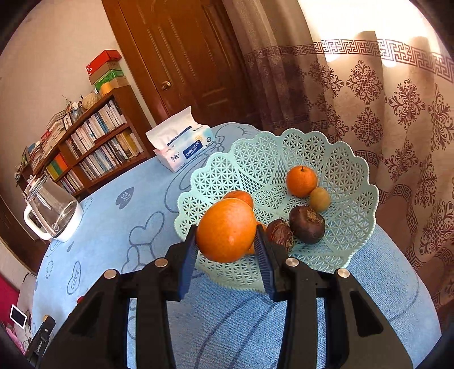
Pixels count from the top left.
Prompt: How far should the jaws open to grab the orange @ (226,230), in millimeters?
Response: About 37 millimeters.

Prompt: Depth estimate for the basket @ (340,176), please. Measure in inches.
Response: Maybe 7.0 inches.

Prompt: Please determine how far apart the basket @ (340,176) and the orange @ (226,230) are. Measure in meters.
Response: The distance is about 0.165 meters.

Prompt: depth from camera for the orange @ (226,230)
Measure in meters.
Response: The depth is 0.099 meters.

